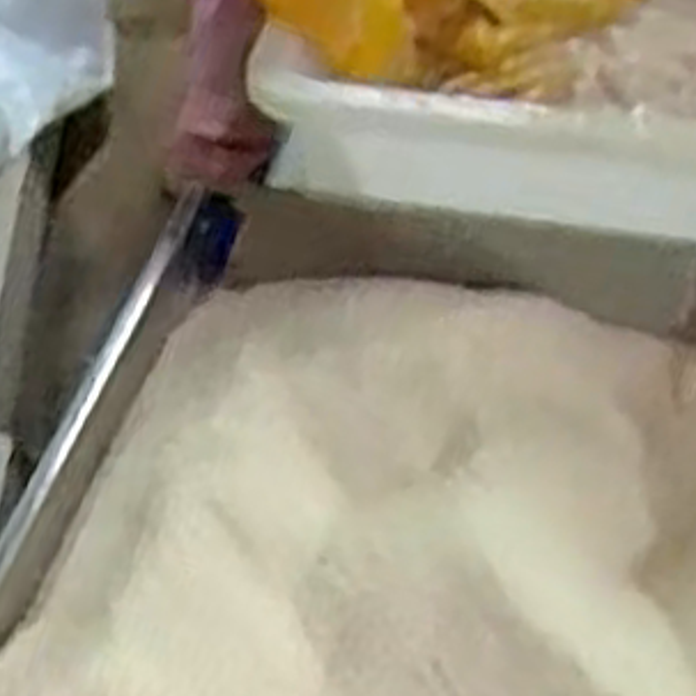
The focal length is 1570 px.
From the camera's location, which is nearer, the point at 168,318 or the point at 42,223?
the point at 168,318

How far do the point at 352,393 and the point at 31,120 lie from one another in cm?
176.8

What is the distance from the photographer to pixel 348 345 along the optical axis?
738mm

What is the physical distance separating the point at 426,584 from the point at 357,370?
4.78 inches

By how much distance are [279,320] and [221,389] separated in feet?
0.198

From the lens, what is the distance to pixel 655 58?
943 mm

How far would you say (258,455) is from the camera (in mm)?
690

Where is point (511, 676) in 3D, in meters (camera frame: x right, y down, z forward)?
(0.065, 0.131, 0.626)

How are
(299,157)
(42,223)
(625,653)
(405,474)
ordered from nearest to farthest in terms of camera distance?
(625,653)
(405,474)
(299,157)
(42,223)

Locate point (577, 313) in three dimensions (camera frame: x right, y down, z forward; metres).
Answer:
(0.114, -0.017, 0.800)

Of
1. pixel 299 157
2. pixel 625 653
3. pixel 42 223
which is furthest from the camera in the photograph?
pixel 42 223

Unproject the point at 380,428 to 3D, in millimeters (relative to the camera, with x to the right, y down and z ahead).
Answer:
(15, 37, 720)

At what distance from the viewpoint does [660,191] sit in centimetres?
75.0

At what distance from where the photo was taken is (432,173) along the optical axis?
77.1 cm

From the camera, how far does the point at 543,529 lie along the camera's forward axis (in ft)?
2.335

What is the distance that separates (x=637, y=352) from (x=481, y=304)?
80mm

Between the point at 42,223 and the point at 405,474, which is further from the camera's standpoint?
the point at 42,223

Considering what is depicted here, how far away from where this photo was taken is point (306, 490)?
2.241 ft

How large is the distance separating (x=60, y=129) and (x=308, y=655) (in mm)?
1828

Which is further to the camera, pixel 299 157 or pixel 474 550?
pixel 299 157

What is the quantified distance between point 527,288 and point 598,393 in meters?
0.064

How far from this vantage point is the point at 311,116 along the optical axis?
75.9 centimetres

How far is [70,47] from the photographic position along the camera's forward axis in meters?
2.395
